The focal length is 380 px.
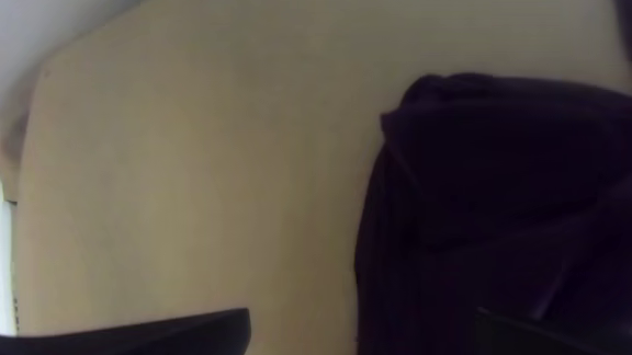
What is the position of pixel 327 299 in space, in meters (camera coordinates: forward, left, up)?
(0.230, -0.006, -0.077)

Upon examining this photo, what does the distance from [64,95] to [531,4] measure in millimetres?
485

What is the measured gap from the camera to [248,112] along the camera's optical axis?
0.286m

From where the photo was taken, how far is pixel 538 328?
6.8cm

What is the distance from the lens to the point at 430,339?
17.9 cm

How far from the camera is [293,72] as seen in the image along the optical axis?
0.944ft

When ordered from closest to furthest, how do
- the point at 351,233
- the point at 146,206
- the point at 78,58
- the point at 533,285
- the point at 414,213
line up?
the point at 533,285 < the point at 414,213 < the point at 351,233 < the point at 146,206 < the point at 78,58

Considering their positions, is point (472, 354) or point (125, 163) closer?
point (472, 354)

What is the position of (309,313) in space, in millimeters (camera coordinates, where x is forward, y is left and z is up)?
(229, 5, -86)

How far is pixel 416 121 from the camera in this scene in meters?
0.194

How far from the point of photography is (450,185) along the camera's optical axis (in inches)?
7.57

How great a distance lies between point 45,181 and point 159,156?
16.5cm

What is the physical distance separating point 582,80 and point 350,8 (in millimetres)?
197

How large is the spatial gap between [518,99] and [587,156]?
5.5cm

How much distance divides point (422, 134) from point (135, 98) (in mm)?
267

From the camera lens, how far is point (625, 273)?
139 mm

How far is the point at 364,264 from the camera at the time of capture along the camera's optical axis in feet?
0.742

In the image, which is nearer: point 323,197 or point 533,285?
point 533,285

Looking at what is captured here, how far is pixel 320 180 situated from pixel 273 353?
120 mm

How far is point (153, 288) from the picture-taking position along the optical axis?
26.1 cm

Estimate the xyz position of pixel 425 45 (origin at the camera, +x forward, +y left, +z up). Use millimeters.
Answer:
(271, -81, 104)

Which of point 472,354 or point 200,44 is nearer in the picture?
point 472,354

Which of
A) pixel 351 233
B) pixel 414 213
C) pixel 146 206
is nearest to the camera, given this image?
pixel 414 213
